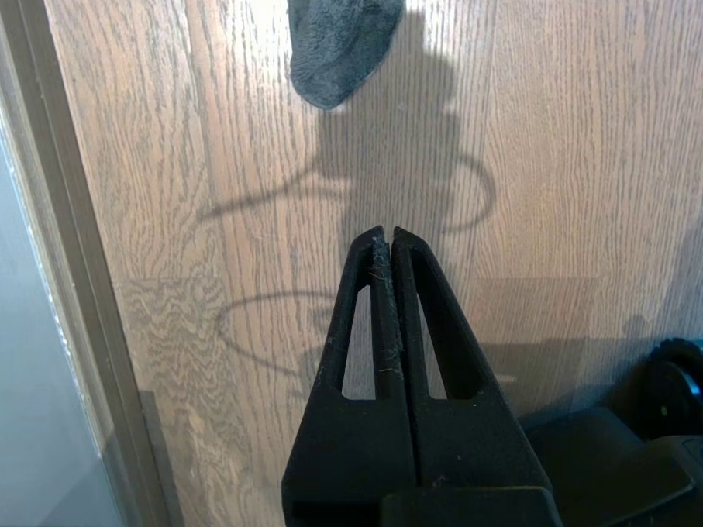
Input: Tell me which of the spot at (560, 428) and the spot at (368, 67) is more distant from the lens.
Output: The spot at (560, 428).
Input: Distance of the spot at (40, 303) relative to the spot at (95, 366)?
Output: About 0.090 m.
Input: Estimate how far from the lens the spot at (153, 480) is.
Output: About 0.608 m.
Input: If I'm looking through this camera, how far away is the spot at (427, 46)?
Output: About 0.429 m.
